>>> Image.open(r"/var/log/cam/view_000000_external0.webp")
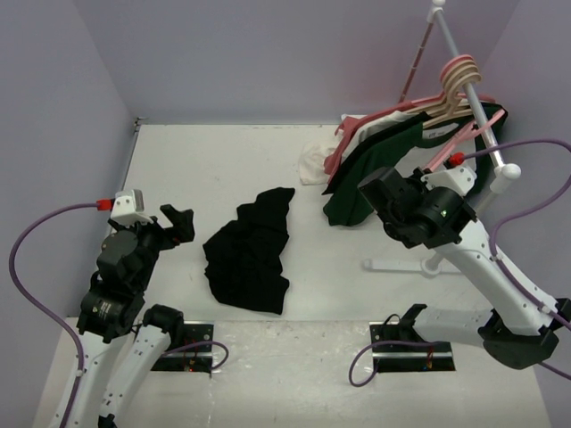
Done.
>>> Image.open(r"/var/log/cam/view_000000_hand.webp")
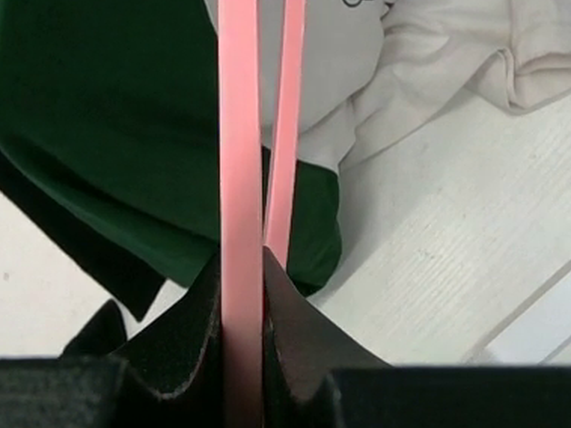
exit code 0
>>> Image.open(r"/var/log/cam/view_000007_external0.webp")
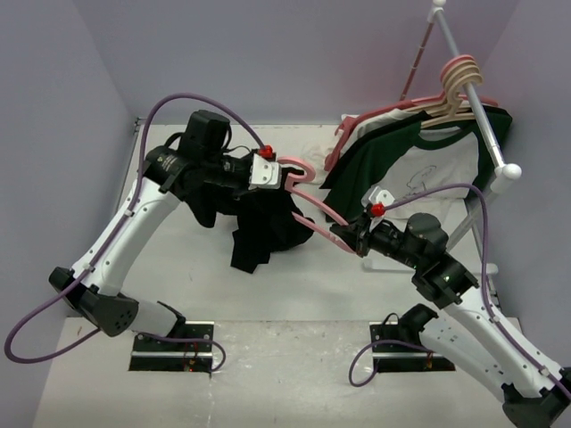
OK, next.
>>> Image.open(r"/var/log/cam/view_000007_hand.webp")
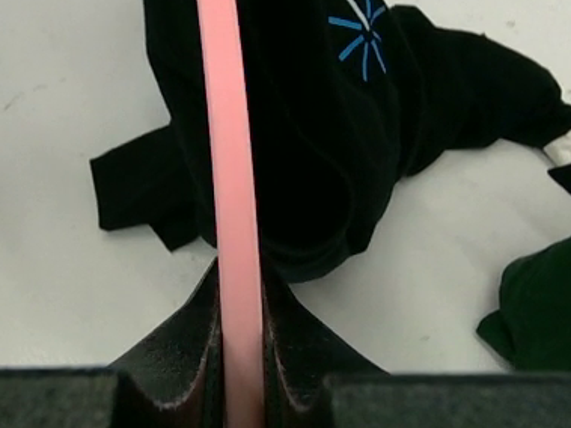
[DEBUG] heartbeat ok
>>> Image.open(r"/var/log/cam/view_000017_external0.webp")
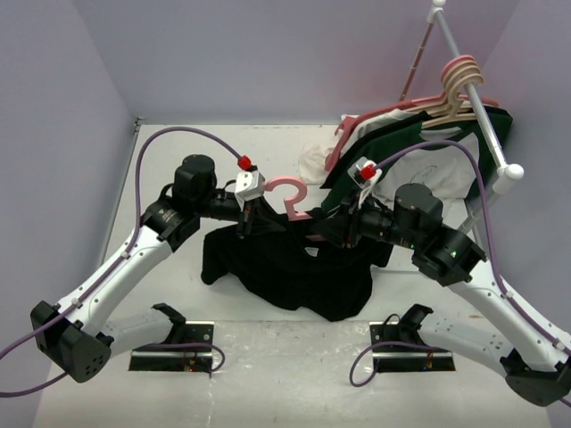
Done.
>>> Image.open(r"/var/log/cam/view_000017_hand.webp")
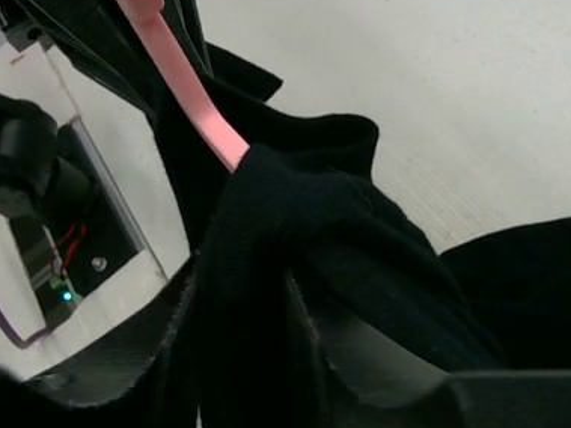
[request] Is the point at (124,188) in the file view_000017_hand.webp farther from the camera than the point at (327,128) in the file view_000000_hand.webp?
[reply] Yes
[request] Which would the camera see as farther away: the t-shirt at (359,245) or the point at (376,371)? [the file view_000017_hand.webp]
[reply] The t-shirt at (359,245)
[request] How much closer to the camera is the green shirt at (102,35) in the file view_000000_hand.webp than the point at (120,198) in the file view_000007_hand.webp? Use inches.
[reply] 7.7 inches
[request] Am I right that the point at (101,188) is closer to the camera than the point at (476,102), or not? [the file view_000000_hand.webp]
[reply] Yes
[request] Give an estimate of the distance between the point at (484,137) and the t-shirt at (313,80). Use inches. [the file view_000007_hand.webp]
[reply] 12.0 inches
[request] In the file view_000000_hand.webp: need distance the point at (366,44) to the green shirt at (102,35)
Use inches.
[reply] 8.2 inches
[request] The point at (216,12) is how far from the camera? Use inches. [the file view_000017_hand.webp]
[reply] 25.4 inches
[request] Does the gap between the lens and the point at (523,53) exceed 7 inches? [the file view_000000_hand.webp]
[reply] Yes
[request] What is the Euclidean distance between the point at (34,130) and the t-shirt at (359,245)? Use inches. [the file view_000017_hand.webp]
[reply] 17.0 inches
